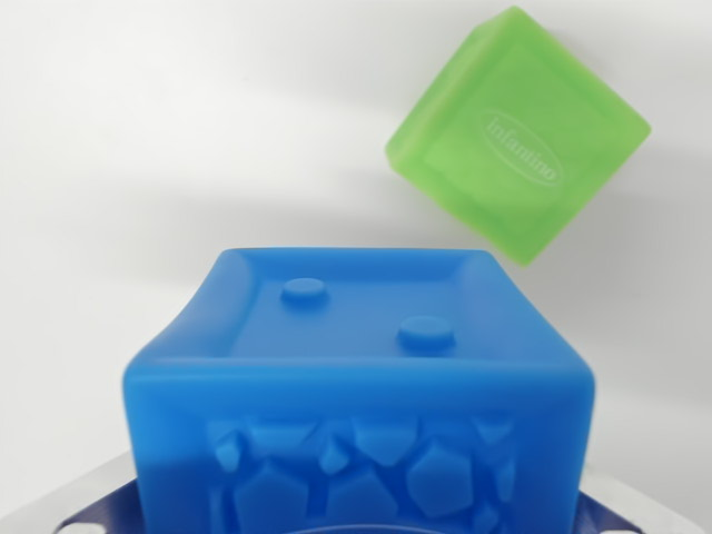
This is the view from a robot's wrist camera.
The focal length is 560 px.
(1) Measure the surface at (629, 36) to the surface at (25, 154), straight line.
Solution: 22.7 cm
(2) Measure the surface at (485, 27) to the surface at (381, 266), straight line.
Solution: 10.9 cm
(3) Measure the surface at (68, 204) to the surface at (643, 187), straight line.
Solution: 22.2 cm
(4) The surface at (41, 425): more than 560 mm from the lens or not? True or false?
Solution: false
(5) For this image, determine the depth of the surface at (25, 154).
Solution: 21.5 cm
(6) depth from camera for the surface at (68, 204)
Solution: 22.0 cm
